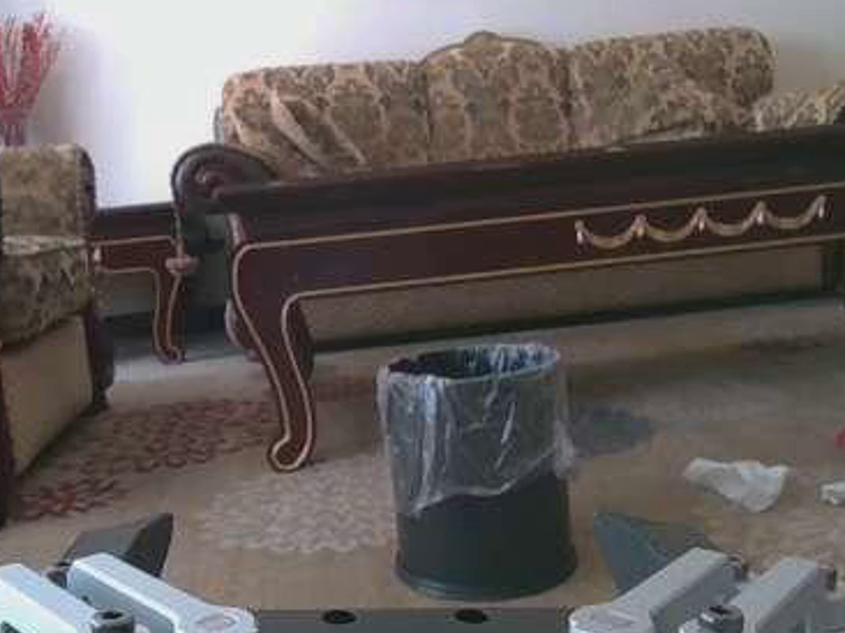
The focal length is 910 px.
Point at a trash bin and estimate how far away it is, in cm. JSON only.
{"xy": [481, 453], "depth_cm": 101.9}
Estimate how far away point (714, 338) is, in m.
2.392
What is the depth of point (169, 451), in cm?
184.1
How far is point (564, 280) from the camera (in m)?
2.704
